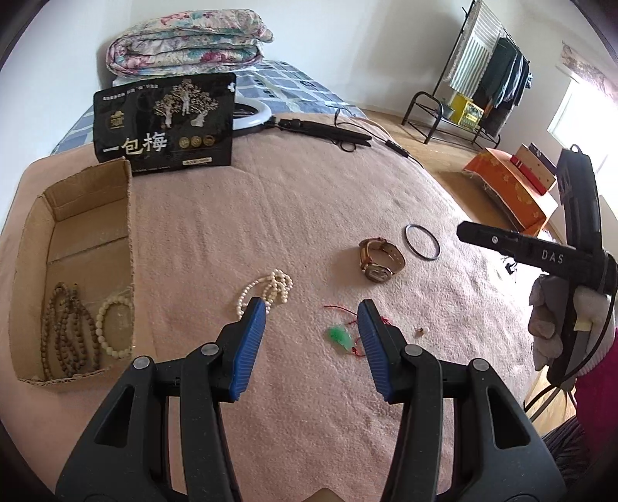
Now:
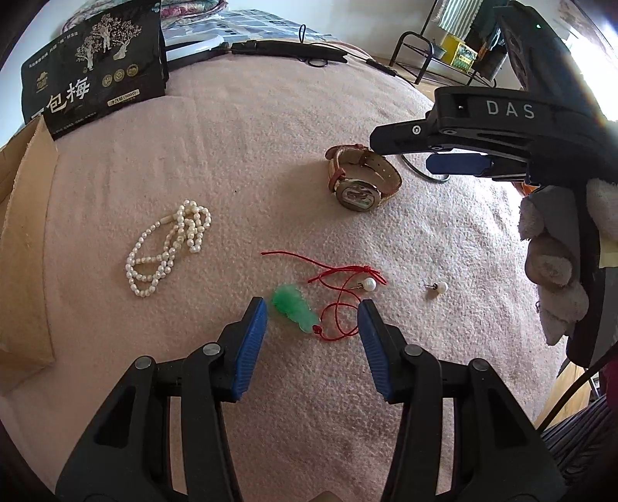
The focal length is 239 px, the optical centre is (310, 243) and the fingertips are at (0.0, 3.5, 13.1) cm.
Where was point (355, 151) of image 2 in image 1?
[378, 243]
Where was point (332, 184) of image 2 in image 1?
[363, 265]
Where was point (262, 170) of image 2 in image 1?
[319, 252]
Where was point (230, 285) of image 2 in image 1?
[306, 323]
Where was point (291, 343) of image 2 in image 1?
[339, 357]
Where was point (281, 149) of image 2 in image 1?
[330, 236]
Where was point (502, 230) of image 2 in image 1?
[476, 292]
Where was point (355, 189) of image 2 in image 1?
[377, 270]
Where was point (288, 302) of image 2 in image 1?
[338, 334]
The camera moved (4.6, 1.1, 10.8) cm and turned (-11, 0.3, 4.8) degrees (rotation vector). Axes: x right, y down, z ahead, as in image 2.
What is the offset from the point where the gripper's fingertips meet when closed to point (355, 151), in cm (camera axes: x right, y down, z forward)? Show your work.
Match in image 1: (378, 243)
Lens distortion: too large to triangulate
Depth by eye ≈ 18.5 cm
Right of the camera ≈ 3.8 cm
Down from the camera ≈ -7.6 cm
Offset = (right, down, depth) - fingertips = (3.8, -7.6, 18.5) - (0.0, 3.5, 13.1) = (3.8, -11.1, 5.4) cm
Between the fingers? no
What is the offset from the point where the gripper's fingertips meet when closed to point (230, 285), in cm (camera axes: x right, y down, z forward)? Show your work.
Match in image 1: (306, 323)
Lens distortion: too large to triangulate
Depth by eye ≈ 12.9 cm
Right of the camera ≈ -4.6 cm
Down from the camera ≈ 2.4 cm
Offset = (right, down, depth) - fingertips = (-4.6, 2.4, 12.9) - (0.0, 3.5, 13.1) = (-4.6, -1.1, -0.2) cm
Between the fingers? maybe
